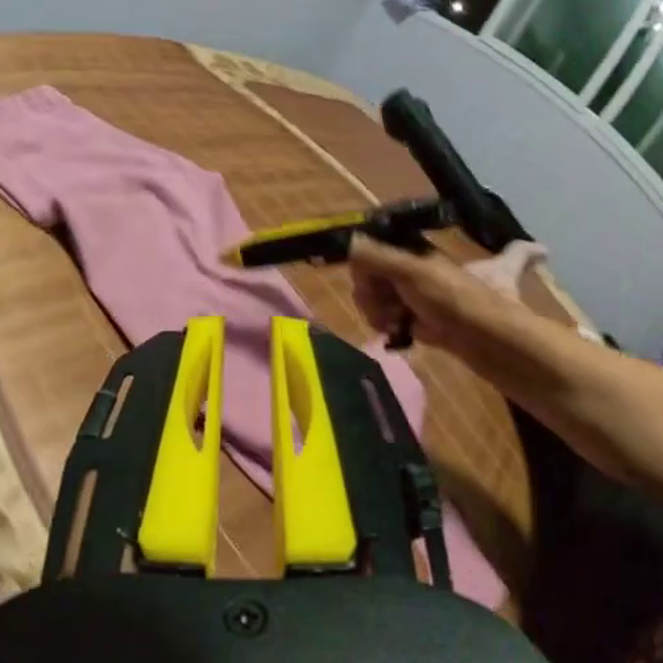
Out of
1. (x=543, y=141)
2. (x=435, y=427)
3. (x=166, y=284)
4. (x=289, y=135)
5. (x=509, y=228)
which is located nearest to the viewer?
(x=166, y=284)

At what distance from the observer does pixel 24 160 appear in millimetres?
340

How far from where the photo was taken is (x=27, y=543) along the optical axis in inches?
6.69

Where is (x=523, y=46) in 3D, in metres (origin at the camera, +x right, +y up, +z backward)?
(1.230, 1.613, -1.695)

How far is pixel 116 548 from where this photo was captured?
53 millimetres

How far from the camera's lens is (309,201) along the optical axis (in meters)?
0.654

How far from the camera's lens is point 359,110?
4.512 feet

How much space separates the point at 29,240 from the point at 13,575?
0.321 metres

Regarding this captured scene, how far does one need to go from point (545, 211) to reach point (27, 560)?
2.389 meters

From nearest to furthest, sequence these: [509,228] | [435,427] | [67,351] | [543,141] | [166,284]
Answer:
[67,351] < [166,284] < [435,427] < [509,228] < [543,141]

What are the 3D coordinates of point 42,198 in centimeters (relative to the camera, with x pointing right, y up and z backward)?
(-32.2, 15.7, -32.2)

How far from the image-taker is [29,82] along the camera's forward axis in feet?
1.500

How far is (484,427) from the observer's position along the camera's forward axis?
0.558 meters

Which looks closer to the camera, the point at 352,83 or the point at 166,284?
the point at 166,284

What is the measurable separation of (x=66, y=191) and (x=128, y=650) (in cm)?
47.1

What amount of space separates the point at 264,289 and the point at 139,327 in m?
0.159

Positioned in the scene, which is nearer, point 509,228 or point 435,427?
point 435,427

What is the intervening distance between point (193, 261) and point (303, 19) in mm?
2221

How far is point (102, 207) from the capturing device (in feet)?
1.190

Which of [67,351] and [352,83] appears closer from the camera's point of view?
[67,351]

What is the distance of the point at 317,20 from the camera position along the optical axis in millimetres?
1819

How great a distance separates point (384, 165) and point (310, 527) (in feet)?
3.634

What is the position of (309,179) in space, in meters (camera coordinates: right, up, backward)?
(-0.036, 0.300, -0.707)
